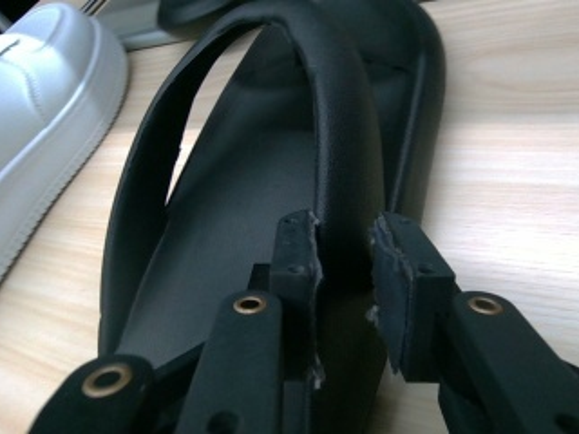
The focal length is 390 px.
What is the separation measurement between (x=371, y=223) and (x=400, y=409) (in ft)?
0.18

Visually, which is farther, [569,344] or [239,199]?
[239,199]

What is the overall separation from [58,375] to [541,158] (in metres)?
0.21

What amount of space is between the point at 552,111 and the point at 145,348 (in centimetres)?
18.6

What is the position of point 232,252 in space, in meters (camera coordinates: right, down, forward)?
(-0.023, 0.014, 0.160)

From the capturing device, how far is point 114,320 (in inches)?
6.74

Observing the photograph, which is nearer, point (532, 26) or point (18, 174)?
point (532, 26)

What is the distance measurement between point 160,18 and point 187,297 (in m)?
0.21

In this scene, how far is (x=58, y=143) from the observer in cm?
24.9

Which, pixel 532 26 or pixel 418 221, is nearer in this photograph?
pixel 418 221

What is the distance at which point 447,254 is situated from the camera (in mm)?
135

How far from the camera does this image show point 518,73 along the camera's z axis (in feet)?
0.55

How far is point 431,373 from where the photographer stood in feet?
0.24

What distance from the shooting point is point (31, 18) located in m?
0.29

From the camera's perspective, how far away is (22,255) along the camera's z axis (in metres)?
0.23

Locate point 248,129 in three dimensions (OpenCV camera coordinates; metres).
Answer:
(-0.019, -0.041, 0.185)

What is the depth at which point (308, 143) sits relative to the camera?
0.549 feet

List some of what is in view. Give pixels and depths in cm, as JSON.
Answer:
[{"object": "strap", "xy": [342, 143], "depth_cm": 9.0}]
